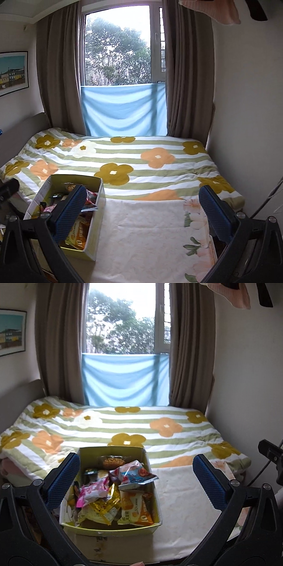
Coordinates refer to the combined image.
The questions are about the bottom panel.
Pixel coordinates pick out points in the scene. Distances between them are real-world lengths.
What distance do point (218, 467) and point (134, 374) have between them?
1383 millimetres

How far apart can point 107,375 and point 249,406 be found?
1566mm

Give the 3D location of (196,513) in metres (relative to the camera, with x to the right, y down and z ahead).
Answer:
(0.199, 0.323, 0.377)

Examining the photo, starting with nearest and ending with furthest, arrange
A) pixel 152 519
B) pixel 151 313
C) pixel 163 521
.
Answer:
pixel 152 519
pixel 163 521
pixel 151 313

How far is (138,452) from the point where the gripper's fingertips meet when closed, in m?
0.389

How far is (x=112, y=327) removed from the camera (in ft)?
4.184

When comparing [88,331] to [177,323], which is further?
[88,331]

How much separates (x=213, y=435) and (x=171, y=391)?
28.82 inches

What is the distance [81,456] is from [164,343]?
1.532 meters

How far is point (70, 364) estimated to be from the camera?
4.214 ft

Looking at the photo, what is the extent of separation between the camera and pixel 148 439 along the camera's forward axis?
3.429 ft

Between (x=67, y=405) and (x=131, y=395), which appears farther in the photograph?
(x=131, y=395)

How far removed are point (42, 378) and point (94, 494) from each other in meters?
1.623

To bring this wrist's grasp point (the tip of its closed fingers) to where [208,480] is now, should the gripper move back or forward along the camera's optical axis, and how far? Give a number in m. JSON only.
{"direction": "back", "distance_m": 0.044}

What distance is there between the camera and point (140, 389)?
1.664 m

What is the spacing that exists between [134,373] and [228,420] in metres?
1.211

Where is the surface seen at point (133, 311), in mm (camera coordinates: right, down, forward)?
(-83, -1350, 1180)

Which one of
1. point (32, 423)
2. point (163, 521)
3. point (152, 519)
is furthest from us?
point (32, 423)

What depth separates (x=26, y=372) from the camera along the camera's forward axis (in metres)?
1.026

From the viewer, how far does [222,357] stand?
3.645 ft

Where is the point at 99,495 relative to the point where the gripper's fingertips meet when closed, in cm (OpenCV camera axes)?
(-10.9, 17.1, 18.5)

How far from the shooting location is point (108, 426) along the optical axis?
3.790 feet

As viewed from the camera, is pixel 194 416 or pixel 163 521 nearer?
pixel 163 521

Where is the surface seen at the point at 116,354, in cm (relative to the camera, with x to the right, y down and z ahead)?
(-29.7, -84.7, 145.4)

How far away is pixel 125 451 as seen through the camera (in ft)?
1.679

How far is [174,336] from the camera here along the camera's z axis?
3.870 feet

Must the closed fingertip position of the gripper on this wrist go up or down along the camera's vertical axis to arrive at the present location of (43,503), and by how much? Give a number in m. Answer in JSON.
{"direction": "down", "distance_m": 0.019}
